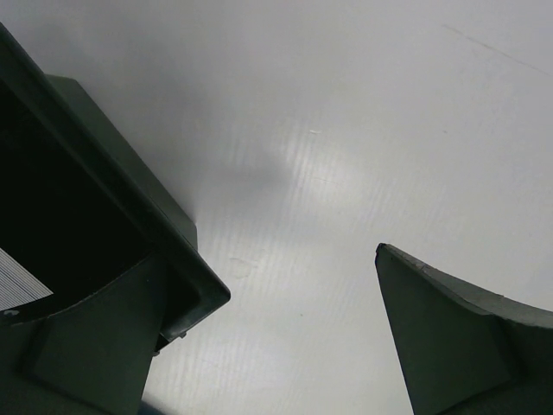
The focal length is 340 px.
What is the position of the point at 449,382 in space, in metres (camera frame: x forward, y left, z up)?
(0.087, -0.045, -0.045)

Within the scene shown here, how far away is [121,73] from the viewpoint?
0.574 feet

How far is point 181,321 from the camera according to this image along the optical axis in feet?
0.460

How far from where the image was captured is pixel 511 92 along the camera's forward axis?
0.225 meters

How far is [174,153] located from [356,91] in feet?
0.371

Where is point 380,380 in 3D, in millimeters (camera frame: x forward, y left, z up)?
(282, -87, -142)

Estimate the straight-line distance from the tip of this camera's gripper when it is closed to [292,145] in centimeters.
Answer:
8.0

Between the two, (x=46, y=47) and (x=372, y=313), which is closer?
(x=46, y=47)

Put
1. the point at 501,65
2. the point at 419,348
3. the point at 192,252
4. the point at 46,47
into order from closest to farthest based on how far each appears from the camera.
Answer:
the point at 419,348 → the point at 192,252 → the point at 46,47 → the point at 501,65

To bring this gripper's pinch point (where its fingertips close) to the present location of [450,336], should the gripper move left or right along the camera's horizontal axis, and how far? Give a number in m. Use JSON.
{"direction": "right", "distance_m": 0.047}

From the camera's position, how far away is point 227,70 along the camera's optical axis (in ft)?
0.606

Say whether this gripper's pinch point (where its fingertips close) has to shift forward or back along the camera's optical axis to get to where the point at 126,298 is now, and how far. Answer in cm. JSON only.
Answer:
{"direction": "back", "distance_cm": 4.7}

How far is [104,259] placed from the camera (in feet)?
0.418

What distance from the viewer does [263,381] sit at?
0.259 metres

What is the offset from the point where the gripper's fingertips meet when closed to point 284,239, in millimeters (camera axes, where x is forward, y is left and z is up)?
(75, -7, -1)

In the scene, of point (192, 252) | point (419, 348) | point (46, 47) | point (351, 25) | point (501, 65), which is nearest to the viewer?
point (419, 348)

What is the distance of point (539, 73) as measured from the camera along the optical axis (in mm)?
226

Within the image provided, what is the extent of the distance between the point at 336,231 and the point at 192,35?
0.476 ft

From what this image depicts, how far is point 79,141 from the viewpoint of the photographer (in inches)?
4.50

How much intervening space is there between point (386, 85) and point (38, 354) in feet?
0.685

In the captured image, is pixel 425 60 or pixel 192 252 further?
pixel 425 60

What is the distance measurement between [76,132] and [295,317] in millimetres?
187

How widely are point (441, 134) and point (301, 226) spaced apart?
111 millimetres

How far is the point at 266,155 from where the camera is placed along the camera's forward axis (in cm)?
20.4

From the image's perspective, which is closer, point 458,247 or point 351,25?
point 351,25

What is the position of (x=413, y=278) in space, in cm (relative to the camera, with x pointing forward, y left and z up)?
(11.0, -4.5, -2.2)

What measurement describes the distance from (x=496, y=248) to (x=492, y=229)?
0.017 m
